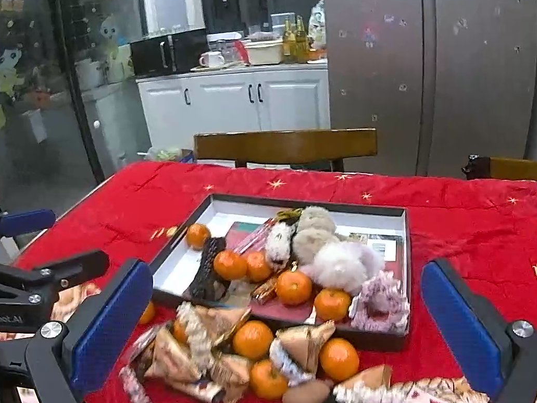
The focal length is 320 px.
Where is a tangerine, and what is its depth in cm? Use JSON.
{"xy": [294, 287], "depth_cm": 33.2}
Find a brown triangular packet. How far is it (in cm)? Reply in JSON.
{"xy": [302, 343], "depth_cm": 25.1}
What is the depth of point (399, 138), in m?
1.284
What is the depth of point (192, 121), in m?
1.998
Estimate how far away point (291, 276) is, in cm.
34.2
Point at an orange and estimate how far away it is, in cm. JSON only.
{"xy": [337, 357], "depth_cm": 24.9}
